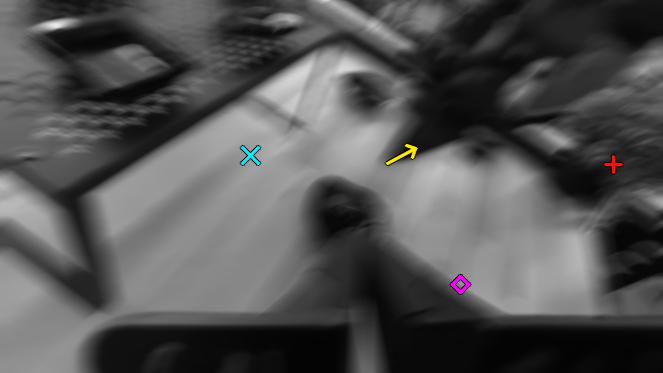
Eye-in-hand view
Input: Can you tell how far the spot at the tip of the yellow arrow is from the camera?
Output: It's about 0.373 metres away.
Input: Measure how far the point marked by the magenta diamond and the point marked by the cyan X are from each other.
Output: Just about 0.304 metres.
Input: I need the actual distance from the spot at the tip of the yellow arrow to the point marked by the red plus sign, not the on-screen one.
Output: About 0.368 metres.
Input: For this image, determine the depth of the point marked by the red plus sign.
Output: Close to 0.511 metres.
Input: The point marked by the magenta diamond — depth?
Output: Maybe 0.411 metres.
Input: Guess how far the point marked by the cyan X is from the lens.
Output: The camera is 0.418 metres from the point marked by the cyan X.
